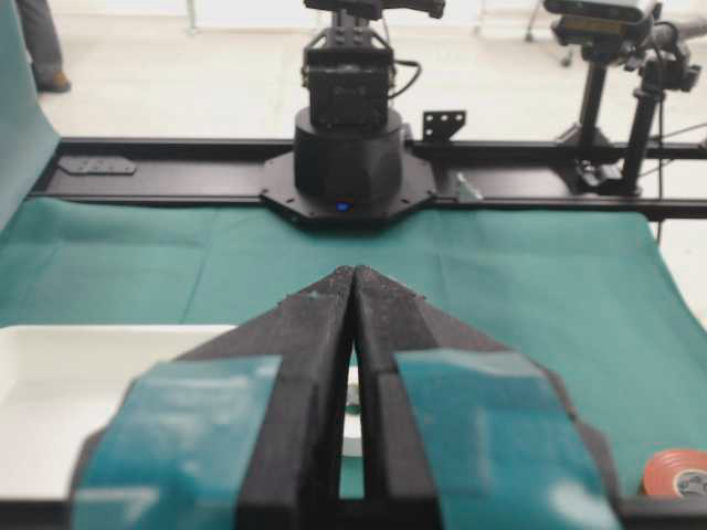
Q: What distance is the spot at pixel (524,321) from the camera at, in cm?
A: About 14.3 cm.
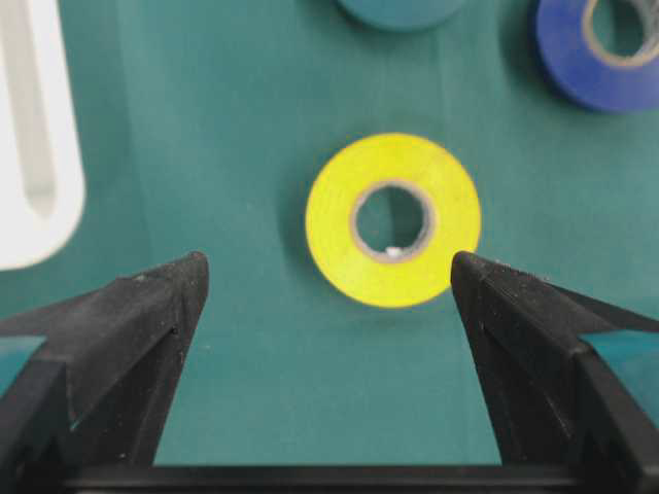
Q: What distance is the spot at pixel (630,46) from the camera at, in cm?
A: About 28.7 cm.
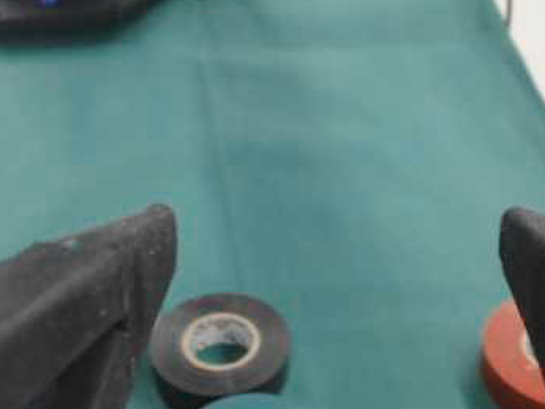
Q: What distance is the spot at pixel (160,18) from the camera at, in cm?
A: About 77.7 cm.
